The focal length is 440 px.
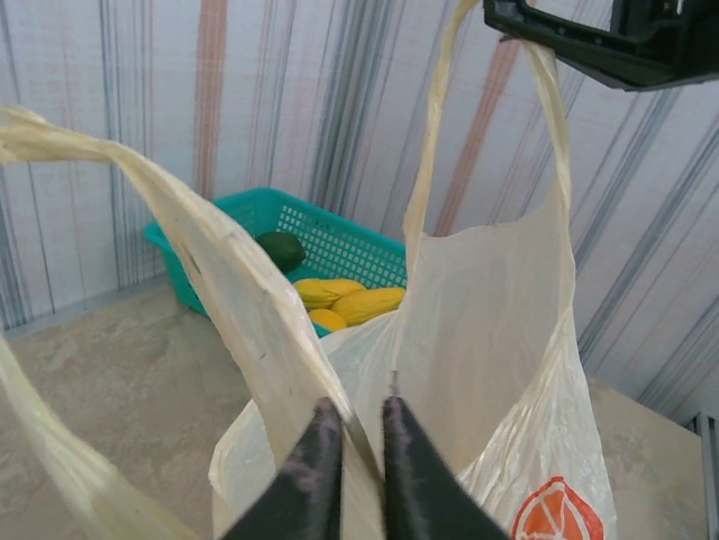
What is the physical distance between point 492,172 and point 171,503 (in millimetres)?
631

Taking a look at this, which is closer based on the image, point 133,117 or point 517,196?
point 133,117

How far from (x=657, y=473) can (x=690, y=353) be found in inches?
8.04

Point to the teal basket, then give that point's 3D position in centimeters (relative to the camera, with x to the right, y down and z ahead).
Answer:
(337,242), at (-2.8, -3.9, 69.8)

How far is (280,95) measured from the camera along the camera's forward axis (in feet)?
2.312

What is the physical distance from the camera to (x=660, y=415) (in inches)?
24.43

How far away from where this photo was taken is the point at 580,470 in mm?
200

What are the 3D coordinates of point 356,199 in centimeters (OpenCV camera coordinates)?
(0.3, -13.6, 88.8)

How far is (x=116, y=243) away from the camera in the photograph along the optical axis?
1.924ft

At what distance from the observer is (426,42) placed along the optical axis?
720 mm

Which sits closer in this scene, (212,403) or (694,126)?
(212,403)

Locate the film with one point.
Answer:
(362, 434)

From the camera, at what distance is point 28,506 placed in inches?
13.62

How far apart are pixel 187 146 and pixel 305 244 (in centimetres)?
23.1

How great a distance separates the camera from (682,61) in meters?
0.170

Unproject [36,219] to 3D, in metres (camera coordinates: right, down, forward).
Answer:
(-0.360, -0.053, 0.490)

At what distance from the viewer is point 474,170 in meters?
0.737

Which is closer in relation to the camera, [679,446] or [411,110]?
[679,446]

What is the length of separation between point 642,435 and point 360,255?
45.9 centimetres
